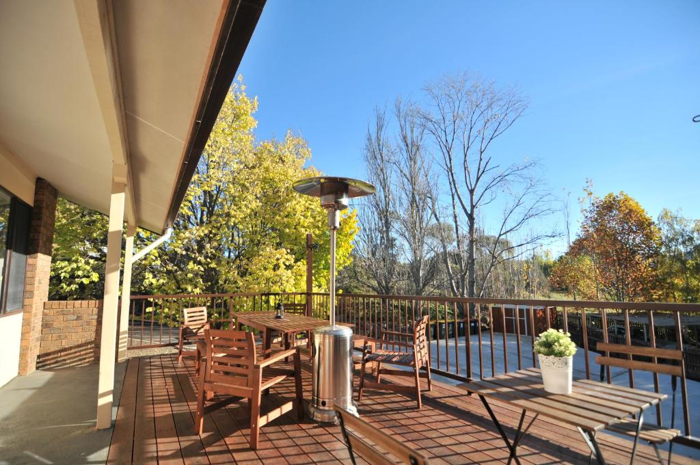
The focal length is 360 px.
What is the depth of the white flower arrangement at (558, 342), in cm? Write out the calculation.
Opposite edges: (534, 342), (576, 346)
Physical size ≈ 23.0 cm
Size in the image = sqrt((576 - 534)^2 + (346 - 342)^2) = 42 px
Distance = focal length * physical size / size in the image = 360 * 23.0 / 42 = 197.1 cm
